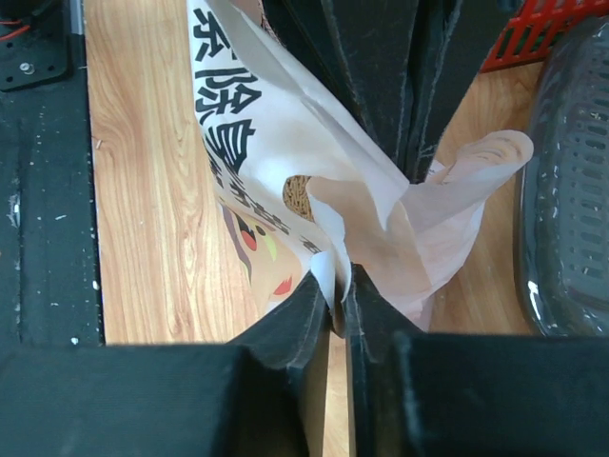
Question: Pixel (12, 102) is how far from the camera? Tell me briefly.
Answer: From the viewpoint of this photo, pixel (12, 102) is 40.1 cm away.

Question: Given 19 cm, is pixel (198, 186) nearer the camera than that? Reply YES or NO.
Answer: NO

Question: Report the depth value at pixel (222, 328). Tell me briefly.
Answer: From where the picture was taken, pixel (222, 328) is about 31.4 cm away.

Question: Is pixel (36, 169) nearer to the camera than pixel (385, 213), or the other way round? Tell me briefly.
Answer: Between pixel (385, 213) and pixel (36, 169), the one closer to the camera is pixel (385, 213).

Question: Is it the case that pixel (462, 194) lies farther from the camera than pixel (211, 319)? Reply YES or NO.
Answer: NO

